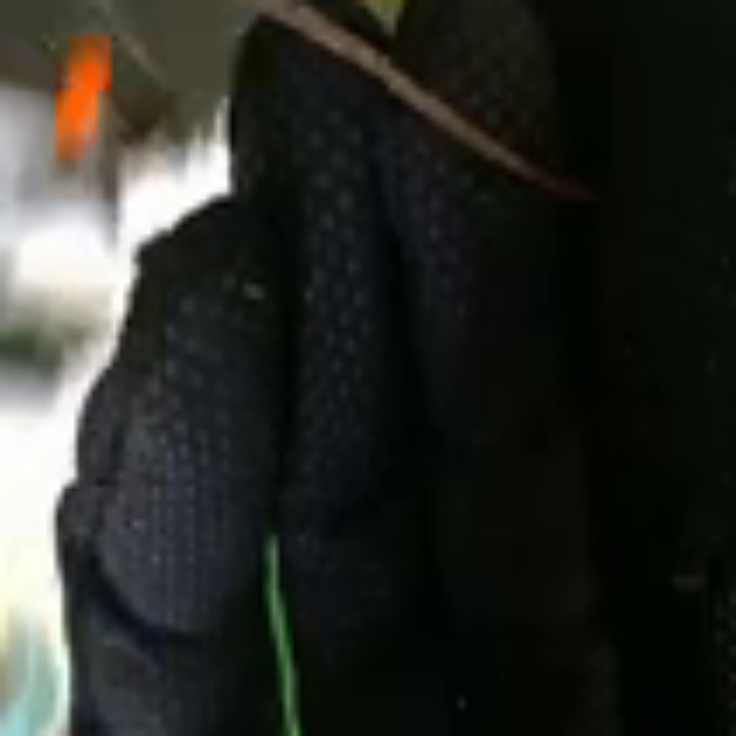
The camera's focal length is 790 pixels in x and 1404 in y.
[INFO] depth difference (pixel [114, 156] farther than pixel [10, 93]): 45 millimeters
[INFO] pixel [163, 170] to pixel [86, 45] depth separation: 57 millimeters
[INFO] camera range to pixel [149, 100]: 280 millimeters
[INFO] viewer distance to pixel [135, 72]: 267 millimeters
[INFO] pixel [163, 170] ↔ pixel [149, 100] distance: 25 millimeters
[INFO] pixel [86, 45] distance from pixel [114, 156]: 35 millimeters
